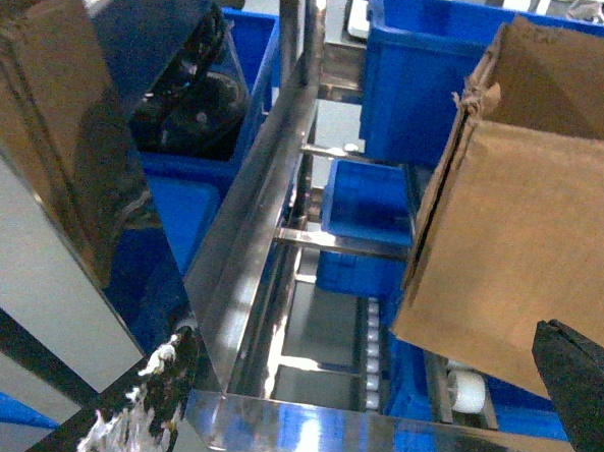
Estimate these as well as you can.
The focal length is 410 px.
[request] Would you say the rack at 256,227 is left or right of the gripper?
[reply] left
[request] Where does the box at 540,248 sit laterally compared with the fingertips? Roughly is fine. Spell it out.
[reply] eleven centimetres right
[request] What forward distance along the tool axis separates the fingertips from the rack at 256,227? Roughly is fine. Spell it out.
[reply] thirty-four centimetres
